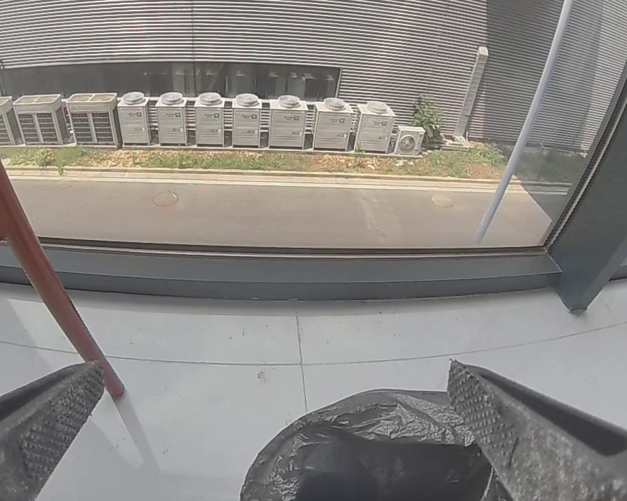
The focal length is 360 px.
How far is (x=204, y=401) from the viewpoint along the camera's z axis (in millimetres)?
551

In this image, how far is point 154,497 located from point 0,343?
0.394 m

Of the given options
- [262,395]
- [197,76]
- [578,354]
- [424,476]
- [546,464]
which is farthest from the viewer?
[578,354]

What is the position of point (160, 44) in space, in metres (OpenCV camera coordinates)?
(-0.215, -0.291, 0.436)

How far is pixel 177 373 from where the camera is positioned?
573 mm

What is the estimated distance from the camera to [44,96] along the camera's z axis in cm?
45.0

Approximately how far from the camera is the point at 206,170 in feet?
1.934

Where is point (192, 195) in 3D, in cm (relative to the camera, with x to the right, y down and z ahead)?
(-21.4, -9.5, 61.8)

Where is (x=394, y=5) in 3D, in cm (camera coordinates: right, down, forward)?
(12.6, -34.4, 44.7)

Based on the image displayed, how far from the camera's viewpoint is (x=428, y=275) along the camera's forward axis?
751 mm

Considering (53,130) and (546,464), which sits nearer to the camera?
(546,464)

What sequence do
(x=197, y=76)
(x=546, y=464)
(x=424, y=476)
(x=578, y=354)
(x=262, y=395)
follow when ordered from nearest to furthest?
(x=546, y=464)
(x=424, y=476)
(x=197, y=76)
(x=262, y=395)
(x=578, y=354)

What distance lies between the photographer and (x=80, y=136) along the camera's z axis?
20.00 inches

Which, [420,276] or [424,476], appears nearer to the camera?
[424,476]

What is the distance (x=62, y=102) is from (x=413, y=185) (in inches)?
24.93

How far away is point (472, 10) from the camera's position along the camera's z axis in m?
0.463

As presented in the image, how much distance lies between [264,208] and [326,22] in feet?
1.118

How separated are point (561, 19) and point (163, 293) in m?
0.868

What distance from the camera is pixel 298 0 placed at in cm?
42.5

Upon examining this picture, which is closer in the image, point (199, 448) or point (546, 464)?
point (546, 464)

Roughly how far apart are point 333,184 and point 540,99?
420 mm

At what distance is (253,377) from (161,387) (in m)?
0.151

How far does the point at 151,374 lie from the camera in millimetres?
561
